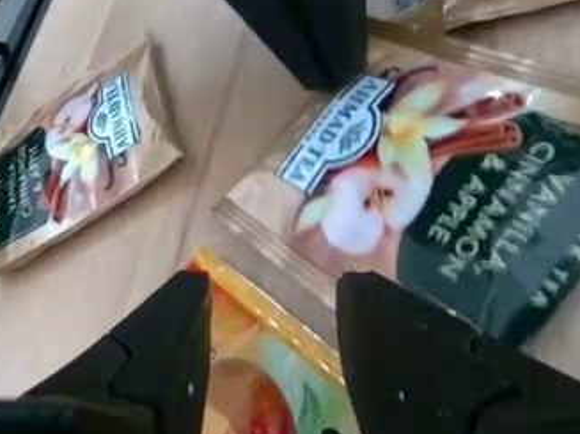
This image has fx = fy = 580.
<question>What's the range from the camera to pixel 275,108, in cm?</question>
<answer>13.6 centimetres</answer>
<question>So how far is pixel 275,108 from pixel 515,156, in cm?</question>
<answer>5.4 centimetres</answer>
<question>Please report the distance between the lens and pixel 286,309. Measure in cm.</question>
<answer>11.5 centimetres</answer>
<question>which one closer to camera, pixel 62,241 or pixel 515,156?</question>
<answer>Pixel 515,156</answer>
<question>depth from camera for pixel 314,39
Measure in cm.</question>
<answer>13.5 centimetres</answer>
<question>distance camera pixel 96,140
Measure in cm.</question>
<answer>15.6 centimetres</answer>
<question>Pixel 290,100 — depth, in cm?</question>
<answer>13.5 centimetres</answer>
